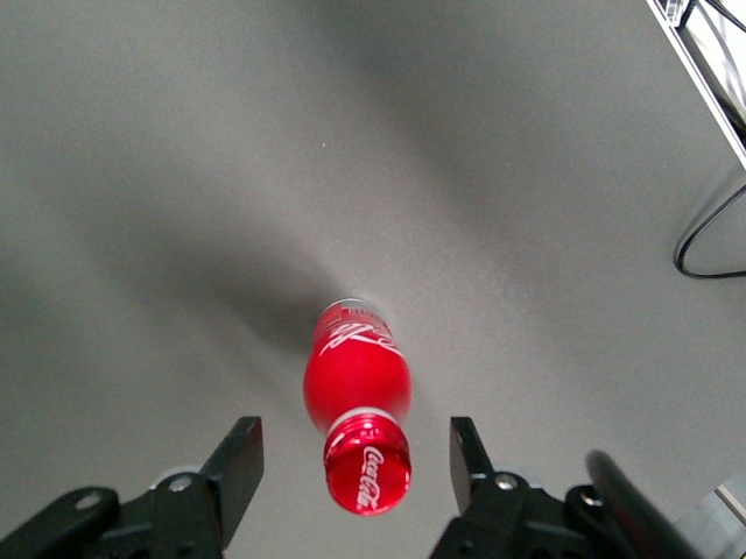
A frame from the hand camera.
How far forward is the bottle, measured from the fingertips along where the gripper points?
22 mm

For alignment with the bottle, how should the TCP move across and up or down in its own frame?
1 mm to the right, 11 mm up

